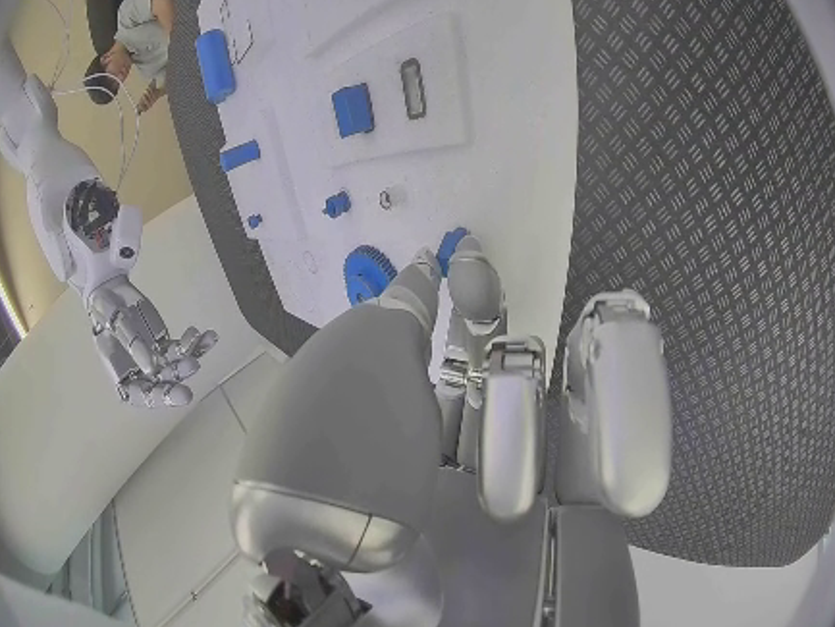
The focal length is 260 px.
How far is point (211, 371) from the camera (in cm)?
130.2
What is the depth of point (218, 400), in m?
1.24
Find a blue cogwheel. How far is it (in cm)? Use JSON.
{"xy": [367, 272], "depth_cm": 19.1}
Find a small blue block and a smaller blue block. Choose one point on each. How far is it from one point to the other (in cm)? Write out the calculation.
Small blue block: at (351, 105), depth ≈ 11.7 cm
Smaller blue block: at (230, 159), depth ≈ 18.0 cm
Difference across the image ≈ 12.8 cm
Depth difference = 18.0 − 11.7 = 6.3 cm
Straight-line distance = √(difference across the image² + depth difference²) = √(12.8² + 6.3²) = 14.3 cm
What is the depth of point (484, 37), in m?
0.08
